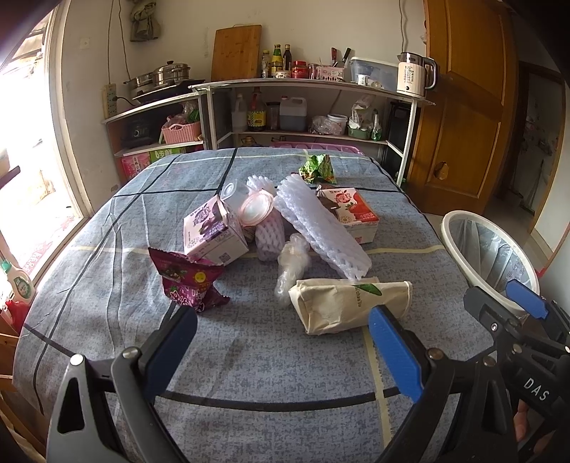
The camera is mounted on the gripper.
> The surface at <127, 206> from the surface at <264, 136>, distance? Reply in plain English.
Estimated: 46.0 in.
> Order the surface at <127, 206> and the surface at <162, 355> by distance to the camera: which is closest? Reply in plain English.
Looks like the surface at <162, 355>.
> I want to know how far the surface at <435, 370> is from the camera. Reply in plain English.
The camera is 2.1 in from the surface at <435, 370>.
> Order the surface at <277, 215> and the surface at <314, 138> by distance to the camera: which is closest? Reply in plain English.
The surface at <277, 215> is closer.
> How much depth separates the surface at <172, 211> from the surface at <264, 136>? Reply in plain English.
About 38.9 in.
